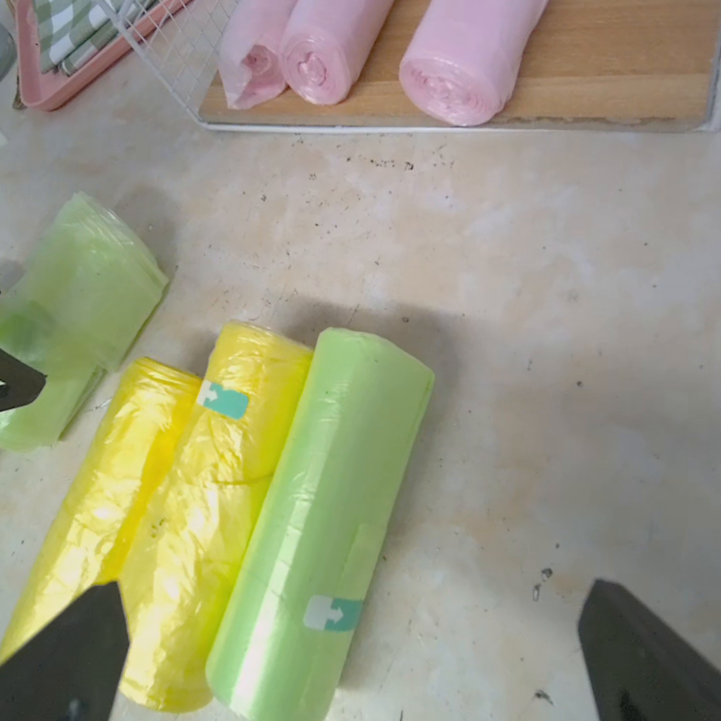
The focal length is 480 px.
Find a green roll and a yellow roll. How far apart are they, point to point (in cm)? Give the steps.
Green roll: at (291, 617), depth ≈ 16.0 cm
Yellow roll: at (177, 578), depth ≈ 18.1 cm
Difference in the image plane ≈ 4.6 cm
Depth difference = 18.1 − 16.0 = 2.1 cm
Distance = √(difference in the image plane² + depth difference²) = √(4.6² + 2.1²) = 5.1 cm
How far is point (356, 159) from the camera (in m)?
0.276
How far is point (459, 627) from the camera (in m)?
0.181
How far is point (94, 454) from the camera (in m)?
0.217
